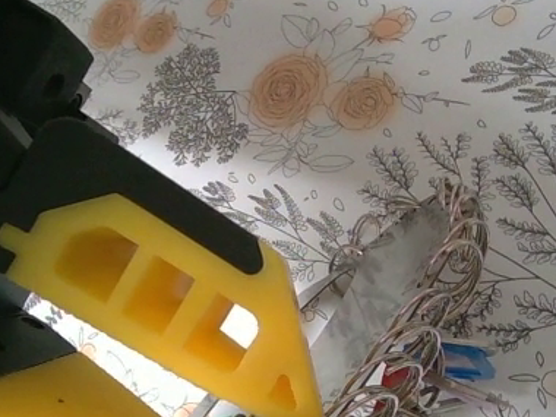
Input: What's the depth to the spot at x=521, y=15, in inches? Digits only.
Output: 9.7
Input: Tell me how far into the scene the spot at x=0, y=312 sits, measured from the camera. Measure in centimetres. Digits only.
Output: 13.2
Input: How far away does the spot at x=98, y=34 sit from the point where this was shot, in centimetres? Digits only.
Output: 36.8
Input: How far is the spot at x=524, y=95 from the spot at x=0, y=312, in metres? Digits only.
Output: 0.204
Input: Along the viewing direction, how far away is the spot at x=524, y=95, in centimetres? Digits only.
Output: 23.4
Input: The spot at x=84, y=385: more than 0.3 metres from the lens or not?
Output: nope
